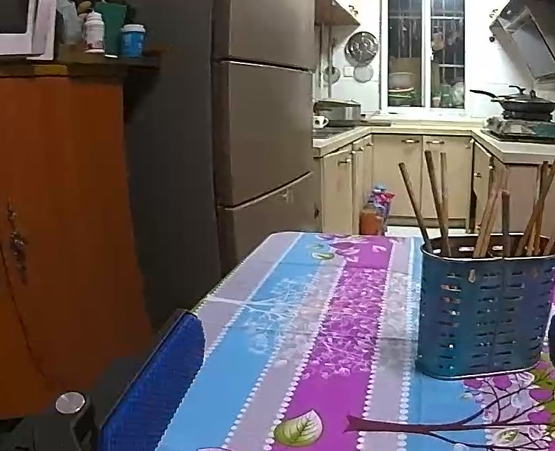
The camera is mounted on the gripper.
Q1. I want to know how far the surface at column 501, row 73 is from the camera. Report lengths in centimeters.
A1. 311.8 cm.

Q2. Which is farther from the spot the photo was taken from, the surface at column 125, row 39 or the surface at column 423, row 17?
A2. The surface at column 423, row 17.

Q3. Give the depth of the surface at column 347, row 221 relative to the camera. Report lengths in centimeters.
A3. 253.0 cm.

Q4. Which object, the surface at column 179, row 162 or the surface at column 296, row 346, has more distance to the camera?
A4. The surface at column 179, row 162.

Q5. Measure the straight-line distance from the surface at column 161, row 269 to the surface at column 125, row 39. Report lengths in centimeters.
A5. 60.9 cm.

